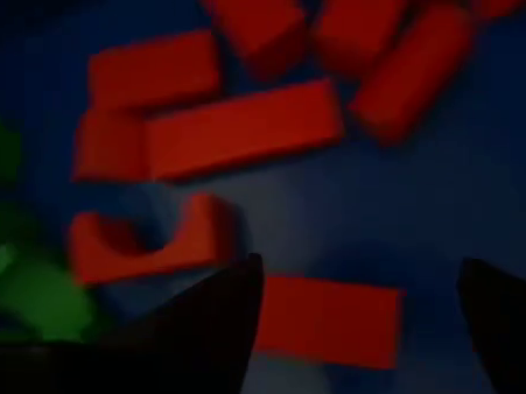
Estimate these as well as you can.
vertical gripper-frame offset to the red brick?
37 millimetres down.

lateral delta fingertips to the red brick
8 millimetres left.

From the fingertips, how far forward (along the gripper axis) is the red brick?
~26 millimetres.

